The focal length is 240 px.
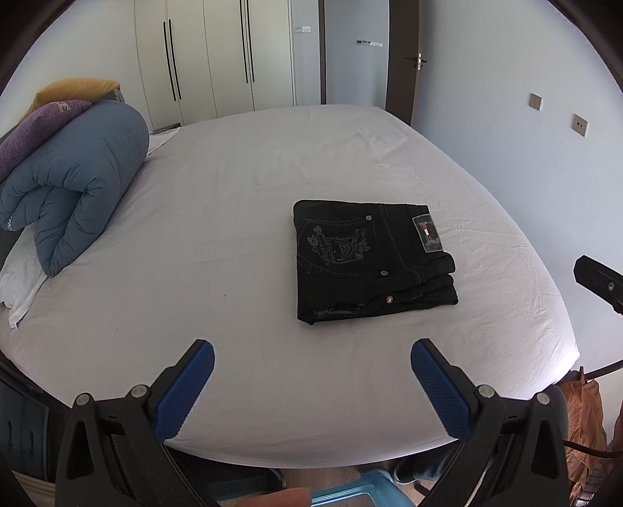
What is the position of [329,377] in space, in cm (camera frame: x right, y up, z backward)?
(2.5, -14.5, -29.0)

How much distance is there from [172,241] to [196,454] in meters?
0.45

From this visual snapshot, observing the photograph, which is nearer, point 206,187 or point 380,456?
point 380,456

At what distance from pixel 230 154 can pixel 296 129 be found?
34.4 cm

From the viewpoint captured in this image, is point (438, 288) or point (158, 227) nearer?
point (438, 288)

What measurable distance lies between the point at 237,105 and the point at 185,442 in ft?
8.90

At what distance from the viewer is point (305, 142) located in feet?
2.75

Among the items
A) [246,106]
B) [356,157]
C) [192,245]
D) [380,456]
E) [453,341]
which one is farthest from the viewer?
[246,106]

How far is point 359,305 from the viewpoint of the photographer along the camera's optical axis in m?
0.32

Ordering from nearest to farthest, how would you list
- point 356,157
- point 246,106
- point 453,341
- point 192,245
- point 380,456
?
point 380,456 → point 453,341 → point 192,245 → point 356,157 → point 246,106

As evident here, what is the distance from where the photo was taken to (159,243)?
19.59 inches

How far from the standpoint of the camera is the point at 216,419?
0.25m

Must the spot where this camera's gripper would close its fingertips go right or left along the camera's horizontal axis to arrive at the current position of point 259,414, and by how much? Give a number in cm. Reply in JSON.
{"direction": "left", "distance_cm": 6.4}

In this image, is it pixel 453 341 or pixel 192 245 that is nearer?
pixel 453 341

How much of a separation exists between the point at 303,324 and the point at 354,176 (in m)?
0.47

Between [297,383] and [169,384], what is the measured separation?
24.2 cm

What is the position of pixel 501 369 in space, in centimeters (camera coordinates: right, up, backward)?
(29.1, -15.6, -25.4)

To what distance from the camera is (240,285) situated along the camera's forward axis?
1.312 feet

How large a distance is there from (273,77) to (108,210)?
207.0 cm

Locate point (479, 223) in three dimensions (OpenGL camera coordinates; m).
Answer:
(0.405, 0.104, -0.466)

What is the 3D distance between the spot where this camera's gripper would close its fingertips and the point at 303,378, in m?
0.19

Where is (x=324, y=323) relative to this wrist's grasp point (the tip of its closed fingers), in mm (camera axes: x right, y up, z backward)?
(21, -49, -214)

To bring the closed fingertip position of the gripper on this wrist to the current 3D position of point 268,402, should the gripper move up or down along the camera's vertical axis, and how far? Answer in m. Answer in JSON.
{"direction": "down", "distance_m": 0.137}

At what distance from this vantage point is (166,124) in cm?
222.4

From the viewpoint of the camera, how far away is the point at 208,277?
417 mm

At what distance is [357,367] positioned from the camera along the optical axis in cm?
29.9

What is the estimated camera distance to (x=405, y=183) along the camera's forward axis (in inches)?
23.46
